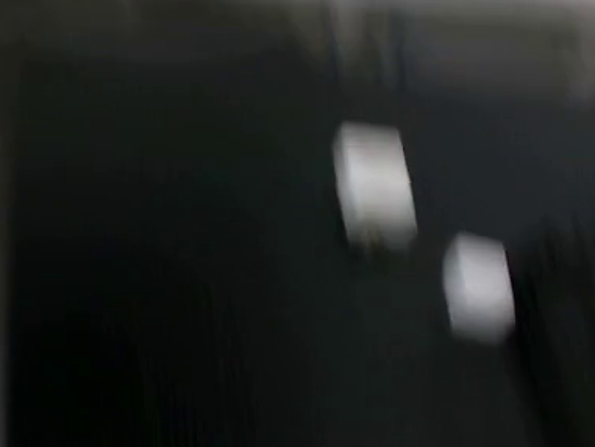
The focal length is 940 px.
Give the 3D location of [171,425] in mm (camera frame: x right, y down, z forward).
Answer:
(-73, 116, 535)

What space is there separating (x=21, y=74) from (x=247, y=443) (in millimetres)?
307

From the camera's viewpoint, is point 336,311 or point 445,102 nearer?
point 336,311

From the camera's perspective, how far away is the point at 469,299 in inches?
25.78

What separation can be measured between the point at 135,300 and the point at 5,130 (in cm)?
15.3

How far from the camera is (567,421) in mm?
612

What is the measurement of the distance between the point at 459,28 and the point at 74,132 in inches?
14.01

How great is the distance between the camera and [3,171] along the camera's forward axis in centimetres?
61.0

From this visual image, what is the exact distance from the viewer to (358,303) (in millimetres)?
627

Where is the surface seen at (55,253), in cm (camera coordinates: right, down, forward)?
(-15.1, 1.9, 58.4)

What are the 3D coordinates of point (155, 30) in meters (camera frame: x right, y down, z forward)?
(-0.107, -0.144, 0.721)

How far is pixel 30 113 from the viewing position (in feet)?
2.111

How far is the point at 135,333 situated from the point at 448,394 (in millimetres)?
203

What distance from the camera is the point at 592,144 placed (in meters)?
0.799

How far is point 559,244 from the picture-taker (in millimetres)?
691

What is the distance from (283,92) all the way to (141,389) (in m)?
0.277

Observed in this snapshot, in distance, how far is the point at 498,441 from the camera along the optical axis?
592 mm

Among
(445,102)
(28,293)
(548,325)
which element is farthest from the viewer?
(445,102)

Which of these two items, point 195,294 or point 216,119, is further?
point 216,119

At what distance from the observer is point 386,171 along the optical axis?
0.675 m

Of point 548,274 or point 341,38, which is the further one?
point 341,38

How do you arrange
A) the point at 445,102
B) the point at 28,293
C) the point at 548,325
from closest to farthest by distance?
1. the point at 28,293
2. the point at 548,325
3. the point at 445,102

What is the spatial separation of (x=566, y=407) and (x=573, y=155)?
243 mm
